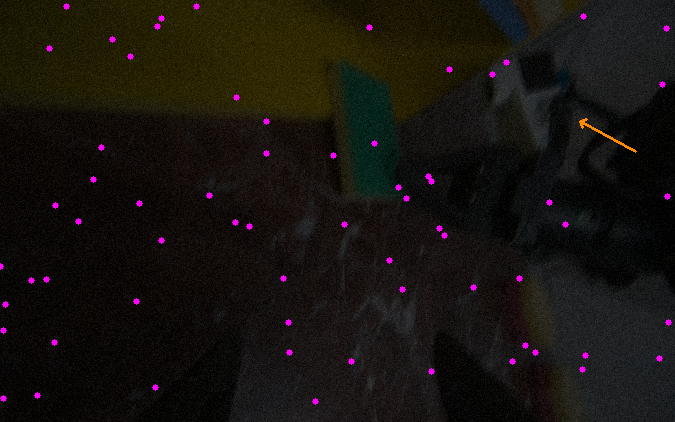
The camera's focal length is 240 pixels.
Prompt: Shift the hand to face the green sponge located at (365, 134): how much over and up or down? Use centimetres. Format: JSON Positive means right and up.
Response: {"right_cm": 2.9, "up_cm": 4.9}

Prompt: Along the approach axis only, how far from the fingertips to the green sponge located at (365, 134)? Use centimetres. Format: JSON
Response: {"answer_cm": 15.6}

